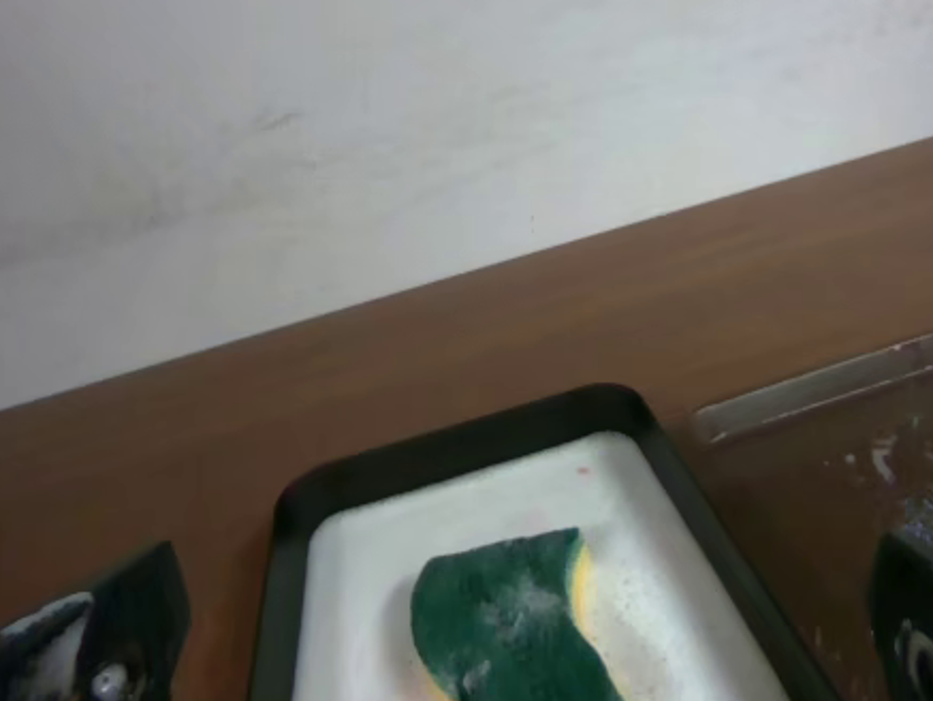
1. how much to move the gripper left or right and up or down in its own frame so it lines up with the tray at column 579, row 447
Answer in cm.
2.6 to the right / 14.5 down
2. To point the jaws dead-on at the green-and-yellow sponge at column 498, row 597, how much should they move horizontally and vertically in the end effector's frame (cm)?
1.2 to the left / 14.0 down
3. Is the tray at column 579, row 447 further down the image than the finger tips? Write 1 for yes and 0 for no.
0
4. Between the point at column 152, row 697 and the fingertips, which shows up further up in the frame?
the fingertips
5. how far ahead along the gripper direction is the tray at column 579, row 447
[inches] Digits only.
9.1
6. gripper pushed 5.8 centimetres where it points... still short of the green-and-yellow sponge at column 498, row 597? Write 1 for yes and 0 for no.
1
